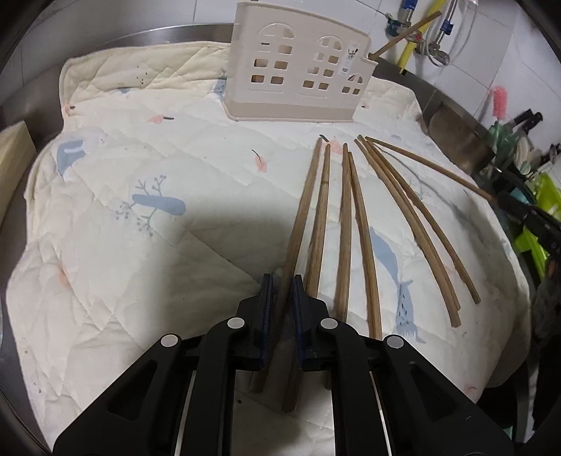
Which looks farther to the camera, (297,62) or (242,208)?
(297,62)

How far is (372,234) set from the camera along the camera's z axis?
0.167 m

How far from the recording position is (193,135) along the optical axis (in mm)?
195

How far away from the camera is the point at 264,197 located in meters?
0.166

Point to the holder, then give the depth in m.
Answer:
(298, 74), 0.198 m

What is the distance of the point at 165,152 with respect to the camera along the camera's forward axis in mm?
172

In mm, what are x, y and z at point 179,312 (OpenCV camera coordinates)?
(-57, 47, 104)

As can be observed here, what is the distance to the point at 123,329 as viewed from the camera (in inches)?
3.43

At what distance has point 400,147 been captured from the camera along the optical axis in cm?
28.7

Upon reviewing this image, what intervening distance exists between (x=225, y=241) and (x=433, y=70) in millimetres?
708

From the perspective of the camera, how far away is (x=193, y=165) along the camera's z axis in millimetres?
169

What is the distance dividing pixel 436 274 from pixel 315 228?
12.0cm

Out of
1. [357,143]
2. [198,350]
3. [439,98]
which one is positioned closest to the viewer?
[198,350]

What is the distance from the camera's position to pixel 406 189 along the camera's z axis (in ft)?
0.704

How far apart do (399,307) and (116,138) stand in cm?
31.1

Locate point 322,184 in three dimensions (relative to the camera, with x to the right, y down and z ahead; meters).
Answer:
(0.035, -0.037, 0.186)

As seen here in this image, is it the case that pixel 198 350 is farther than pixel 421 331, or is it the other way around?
pixel 421 331

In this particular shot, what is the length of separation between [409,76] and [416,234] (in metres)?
0.466
